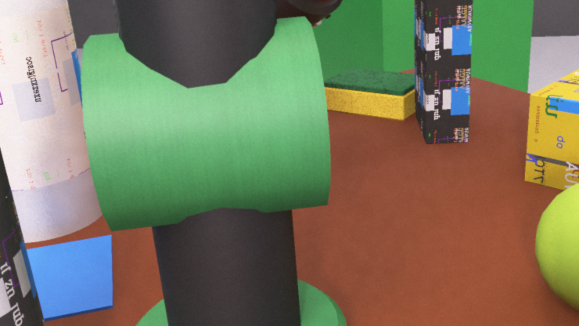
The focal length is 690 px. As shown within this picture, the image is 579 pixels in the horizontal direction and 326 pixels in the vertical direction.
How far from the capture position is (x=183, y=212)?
25.9 centimetres

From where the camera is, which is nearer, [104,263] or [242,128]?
[242,128]

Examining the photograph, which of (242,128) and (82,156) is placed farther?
(82,156)

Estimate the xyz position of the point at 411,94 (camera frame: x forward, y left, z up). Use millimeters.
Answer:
(673, -120, 67)

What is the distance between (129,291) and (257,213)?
18.1 centimetres

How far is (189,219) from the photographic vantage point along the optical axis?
26.3 cm

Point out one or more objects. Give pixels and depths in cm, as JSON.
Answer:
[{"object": "sponge", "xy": [372, 93], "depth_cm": 67.7}]

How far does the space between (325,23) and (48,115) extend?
1.581m

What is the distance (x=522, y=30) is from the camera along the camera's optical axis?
194.2 centimetres

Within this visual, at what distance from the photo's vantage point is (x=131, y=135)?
0.239 meters

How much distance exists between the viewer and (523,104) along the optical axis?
2.261 feet

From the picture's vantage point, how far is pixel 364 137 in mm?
634

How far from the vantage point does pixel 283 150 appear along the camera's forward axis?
245mm

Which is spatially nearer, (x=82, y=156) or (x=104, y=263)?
(x=104, y=263)

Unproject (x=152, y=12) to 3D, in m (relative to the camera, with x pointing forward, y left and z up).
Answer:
(0.234, 0.046, 0.051)

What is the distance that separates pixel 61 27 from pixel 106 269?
16.4 centimetres

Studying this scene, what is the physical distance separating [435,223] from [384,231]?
1.43 inches

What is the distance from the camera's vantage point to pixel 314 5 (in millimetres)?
510
